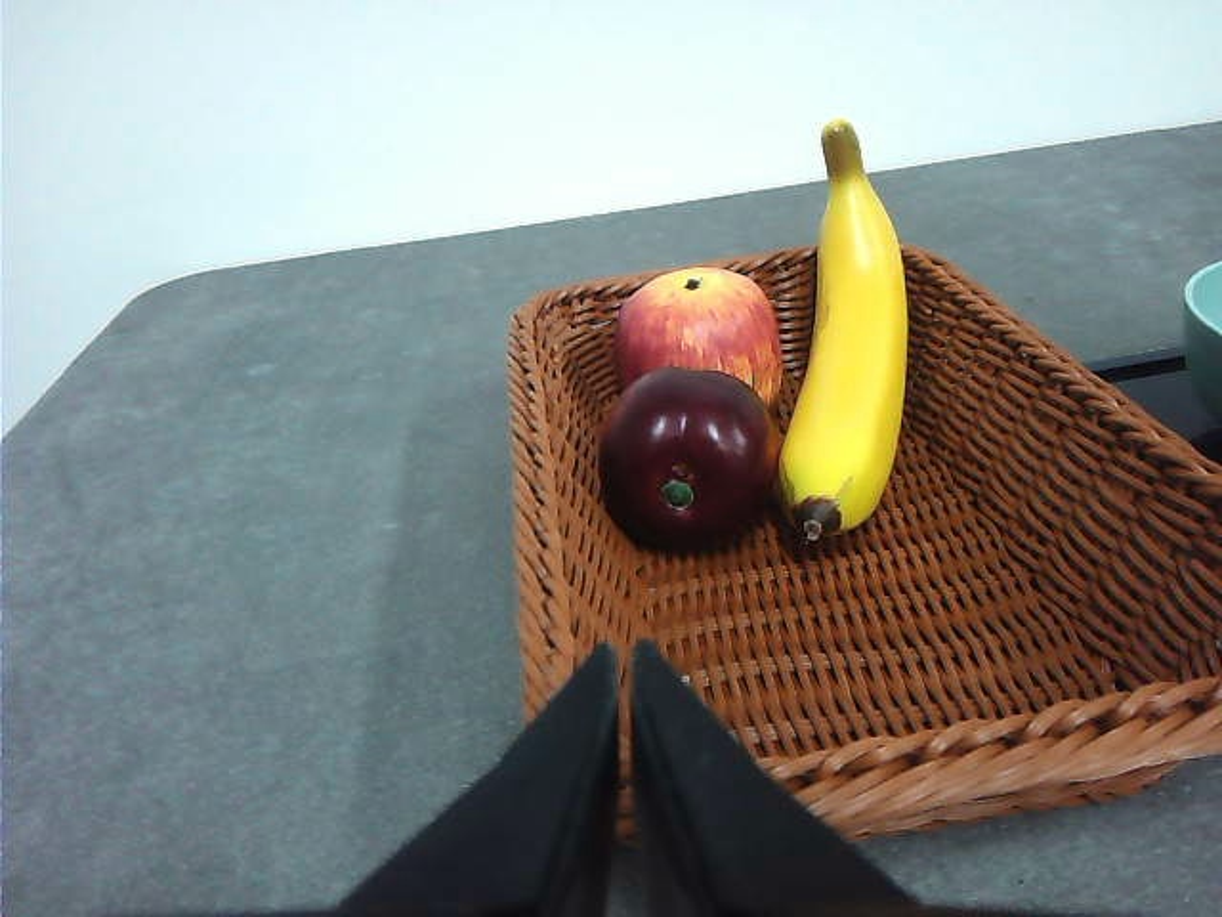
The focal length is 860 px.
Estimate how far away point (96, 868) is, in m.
0.24
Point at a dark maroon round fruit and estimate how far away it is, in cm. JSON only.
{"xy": [688, 457], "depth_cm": 29.1}
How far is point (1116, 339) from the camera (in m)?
0.43
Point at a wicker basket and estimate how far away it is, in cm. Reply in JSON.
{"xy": [917, 652], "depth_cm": 27.1}
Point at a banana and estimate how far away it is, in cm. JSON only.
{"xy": [850, 325], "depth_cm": 34.4}
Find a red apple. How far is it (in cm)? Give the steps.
Position in the image: (701, 325)
Opposite edges: (617, 319), (780, 339)
Size in the image = √((780 - 617)² + (339 - 319)²) = 164 px
Real size ≈ 6.7 cm
Depth = focal length × real size / size in the image = 860 × 6.7 / 164 = 35.1 cm
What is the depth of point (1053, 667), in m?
0.26
